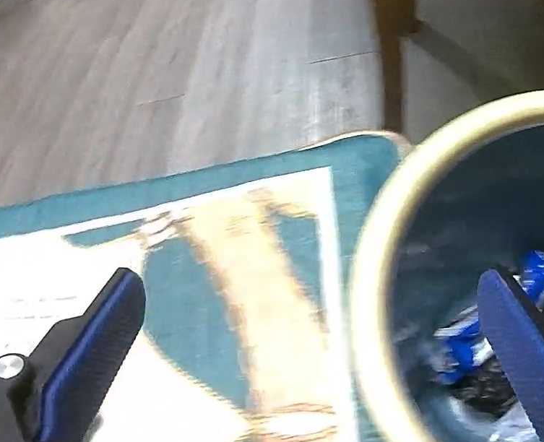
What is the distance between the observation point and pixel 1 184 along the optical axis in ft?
2.803

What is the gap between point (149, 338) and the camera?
0.291 meters

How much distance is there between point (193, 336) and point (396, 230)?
0.144 metres

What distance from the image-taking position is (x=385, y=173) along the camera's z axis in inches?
11.90

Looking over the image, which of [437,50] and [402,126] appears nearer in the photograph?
[402,126]

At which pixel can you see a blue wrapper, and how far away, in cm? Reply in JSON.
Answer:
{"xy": [533, 263], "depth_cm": 34.0}

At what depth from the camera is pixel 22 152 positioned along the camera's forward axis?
0.887 m

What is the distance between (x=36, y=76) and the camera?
1.064m

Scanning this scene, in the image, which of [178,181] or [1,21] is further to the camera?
[1,21]

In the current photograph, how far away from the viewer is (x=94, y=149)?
793 mm

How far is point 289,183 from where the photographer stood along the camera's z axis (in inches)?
12.05

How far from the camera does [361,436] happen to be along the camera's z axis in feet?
0.700

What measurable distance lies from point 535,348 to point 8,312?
0.398 metres

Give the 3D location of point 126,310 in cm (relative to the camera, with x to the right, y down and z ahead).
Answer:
(-3.7, 2.3, 10.7)

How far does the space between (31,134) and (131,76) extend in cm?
28.7

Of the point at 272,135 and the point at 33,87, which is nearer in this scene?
the point at 272,135

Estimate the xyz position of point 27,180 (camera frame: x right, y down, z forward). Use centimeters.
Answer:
(-51.4, -6.8, 82.8)

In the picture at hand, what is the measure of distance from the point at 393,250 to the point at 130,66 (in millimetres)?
848

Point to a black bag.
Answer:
(482, 388)
